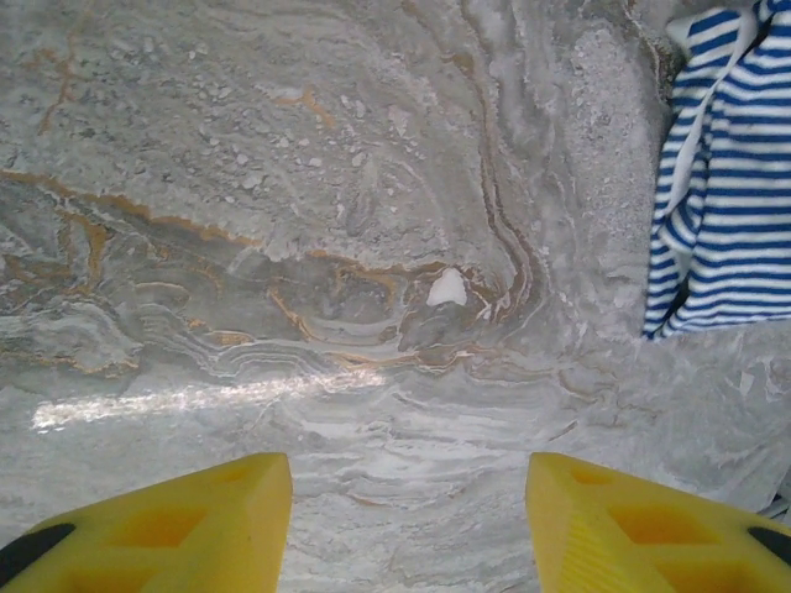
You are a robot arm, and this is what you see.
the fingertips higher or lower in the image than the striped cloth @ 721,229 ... lower
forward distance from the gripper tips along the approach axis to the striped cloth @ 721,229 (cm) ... 18.7
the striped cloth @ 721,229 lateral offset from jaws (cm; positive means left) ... -17.1
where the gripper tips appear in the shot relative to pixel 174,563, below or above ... above
